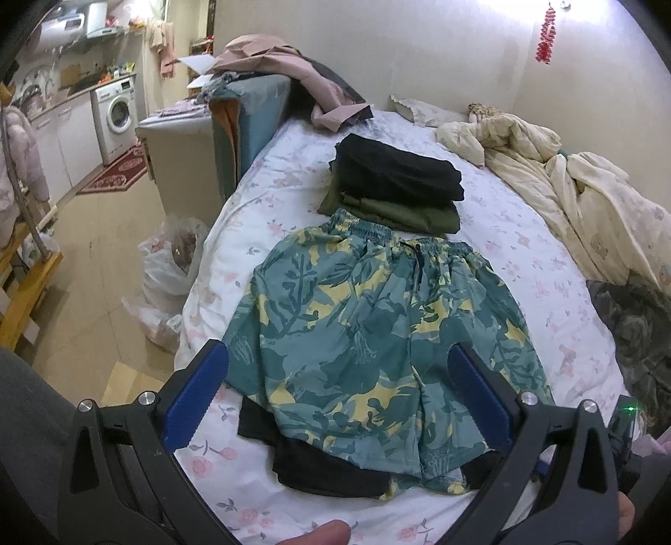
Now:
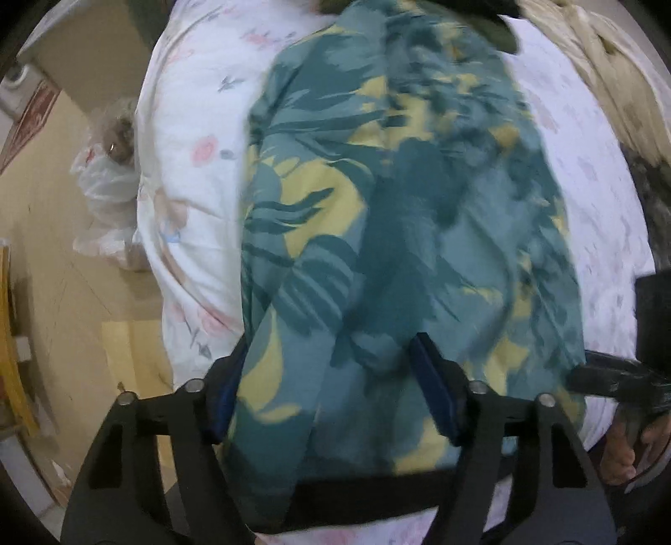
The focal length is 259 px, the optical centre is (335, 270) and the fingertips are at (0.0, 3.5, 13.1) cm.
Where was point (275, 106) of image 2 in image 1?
[265, 269]
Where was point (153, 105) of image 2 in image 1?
[214, 246]
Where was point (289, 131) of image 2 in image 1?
[265, 282]
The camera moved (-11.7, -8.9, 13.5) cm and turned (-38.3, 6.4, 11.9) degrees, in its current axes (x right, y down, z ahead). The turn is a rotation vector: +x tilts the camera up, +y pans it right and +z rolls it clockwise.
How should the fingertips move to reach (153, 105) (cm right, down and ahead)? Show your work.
Same point in image 1: (214, 246)
Lens distortion: too large to triangulate
Depth ≈ 14.5 cm
Right of the camera ≈ -15.5 cm
Down from the camera ≈ -14.1 cm
Offset = (right, down, depth) − fingertips = (-15.5, -14.1, 14.5) − (0.0, 3.5, 13.1) = (-15.5, -17.6, 1.4) cm
Would closing now pinch that exact spot? no
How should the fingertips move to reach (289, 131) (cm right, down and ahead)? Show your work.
Same point in image 1: (265, 282)
Lens distortion: noticeable, but triangulation still works here
Corrected for the turn = (265, 282) rotated by (38.3, -6.4, -11.9) degrees = (197, 106)
Shift in x = 197 − 289 = -92 px
Pixels from centre = 197 − 335 = -138 px
Depth = (focal length × move right − pixels from centre × move ahead) / shift = (259 × (-11.7) − (-138) × 13.5) / (-92) = (-3030.3 − (-1863)) / (-92) = -1167.3 / (-92) = 12.7 cm
Right of the camera ≈ -2.5 cm
Down from the camera ≈ -7.7 cm
Offset = (right, down, depth) − fingertips = (-2.5, -7.7, 12.7) − (0.0, 3.5, 13.1) = (-2.5, -11.2, -0.4) cm
Would closing now pinch that exact spot? no
